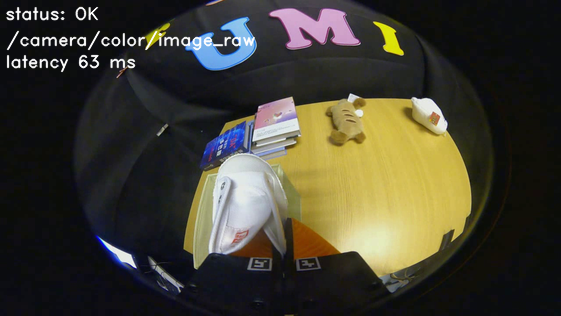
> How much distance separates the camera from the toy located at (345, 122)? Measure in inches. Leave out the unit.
16.5
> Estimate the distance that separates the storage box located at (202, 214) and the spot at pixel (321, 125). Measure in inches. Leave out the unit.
20.2
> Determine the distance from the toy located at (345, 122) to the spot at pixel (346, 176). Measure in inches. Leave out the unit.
7.9
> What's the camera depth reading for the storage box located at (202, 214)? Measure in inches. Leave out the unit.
9.8
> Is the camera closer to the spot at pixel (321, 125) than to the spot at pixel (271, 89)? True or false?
true
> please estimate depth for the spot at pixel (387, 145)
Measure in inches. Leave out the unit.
15.1
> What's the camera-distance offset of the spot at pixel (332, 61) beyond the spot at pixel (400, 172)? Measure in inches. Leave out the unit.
5.2
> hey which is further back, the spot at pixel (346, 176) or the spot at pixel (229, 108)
spot at pixel (229, 108)
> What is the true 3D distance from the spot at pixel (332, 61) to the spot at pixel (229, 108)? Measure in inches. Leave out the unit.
24.1
